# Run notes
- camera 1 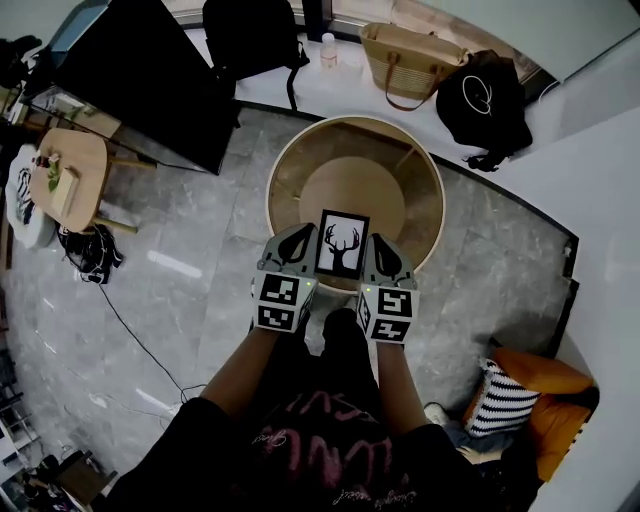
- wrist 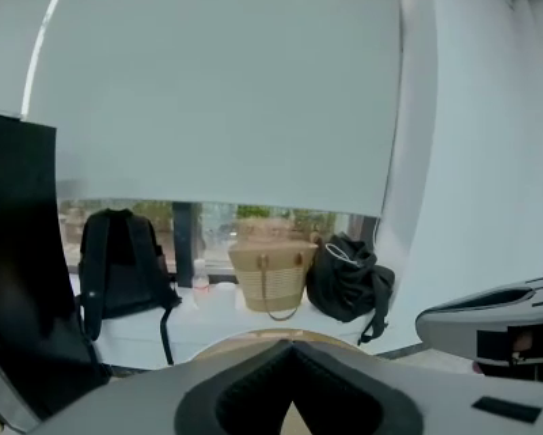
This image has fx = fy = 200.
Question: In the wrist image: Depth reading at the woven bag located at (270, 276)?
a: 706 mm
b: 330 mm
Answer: a

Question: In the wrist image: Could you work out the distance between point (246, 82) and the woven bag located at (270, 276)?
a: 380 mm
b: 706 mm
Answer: b

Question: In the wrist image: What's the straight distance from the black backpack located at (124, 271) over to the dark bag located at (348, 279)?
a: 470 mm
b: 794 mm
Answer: b

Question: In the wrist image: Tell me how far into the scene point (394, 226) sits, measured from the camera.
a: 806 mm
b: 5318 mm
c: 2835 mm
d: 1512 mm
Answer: a

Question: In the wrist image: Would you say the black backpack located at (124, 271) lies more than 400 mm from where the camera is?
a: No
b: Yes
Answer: b

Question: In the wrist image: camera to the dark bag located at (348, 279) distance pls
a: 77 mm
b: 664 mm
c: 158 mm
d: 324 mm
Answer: b

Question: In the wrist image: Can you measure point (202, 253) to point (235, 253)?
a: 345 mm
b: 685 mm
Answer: a

